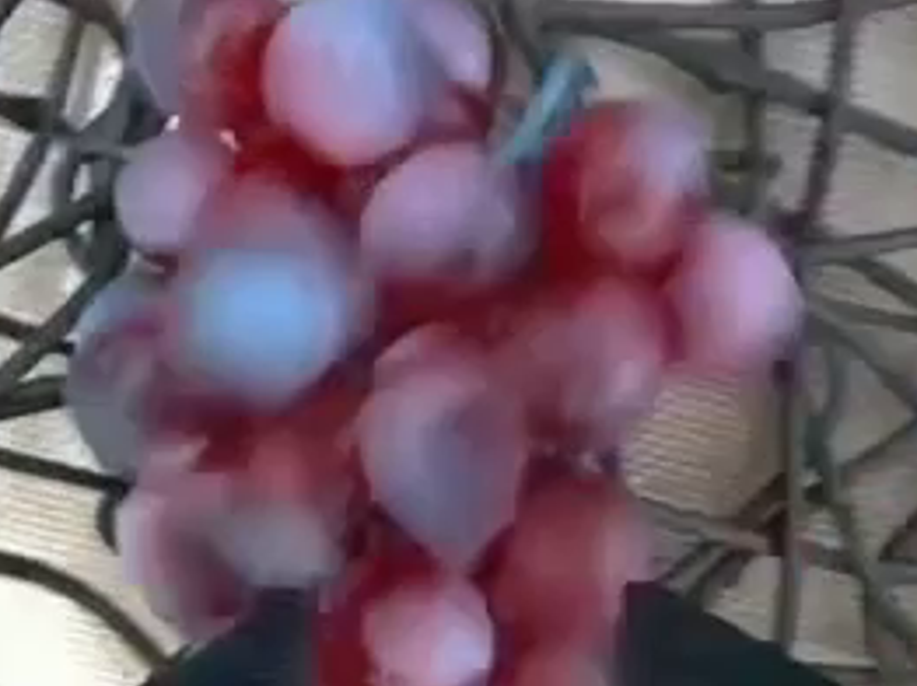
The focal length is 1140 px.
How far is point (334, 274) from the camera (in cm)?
12.1
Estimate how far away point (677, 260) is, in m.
0.13
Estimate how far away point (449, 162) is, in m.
0.12
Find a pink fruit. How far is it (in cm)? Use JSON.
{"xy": [341, 64], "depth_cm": 11.9}
